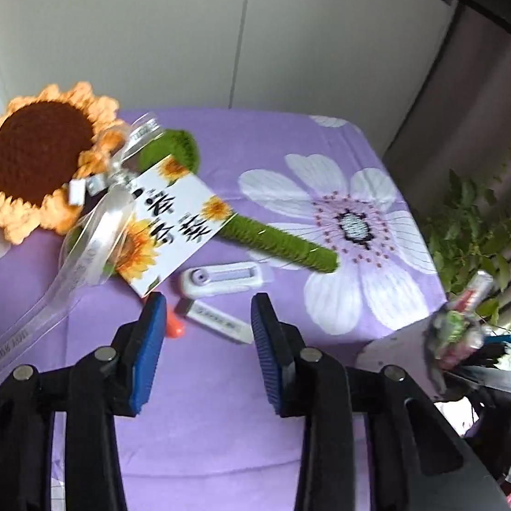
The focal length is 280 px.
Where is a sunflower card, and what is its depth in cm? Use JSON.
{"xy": [177, 213], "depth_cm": 24.4}
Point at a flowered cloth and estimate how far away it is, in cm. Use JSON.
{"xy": [208, 453], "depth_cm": 16.0}
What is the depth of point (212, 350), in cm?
20.8
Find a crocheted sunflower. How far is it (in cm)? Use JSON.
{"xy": [54, 136], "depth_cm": 23.0}
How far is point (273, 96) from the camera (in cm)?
59.6
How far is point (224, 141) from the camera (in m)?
0.348
